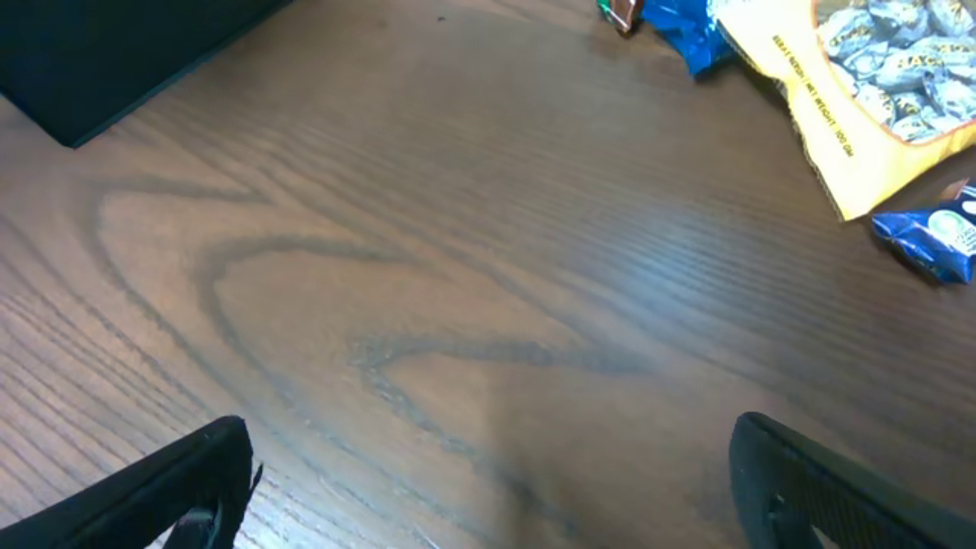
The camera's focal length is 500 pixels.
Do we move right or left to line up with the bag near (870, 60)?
Right!
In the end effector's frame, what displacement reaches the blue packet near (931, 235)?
The blue packet near (931, 235) is 16.3 centimeters right, 0.9 centimeters up and 9.8 centimeters forward.
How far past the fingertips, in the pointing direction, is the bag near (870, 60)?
About 15.0 centimeters, forward only.
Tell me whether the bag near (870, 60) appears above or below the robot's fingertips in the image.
In the image, the bag near (870, 60) is above the robot's fingertips.
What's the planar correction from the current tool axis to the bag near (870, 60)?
The in-plane displacement from the gripper axis to the bag near (870, 60) amounts to 15.9 centimeters right and 6.7 centimeters up.
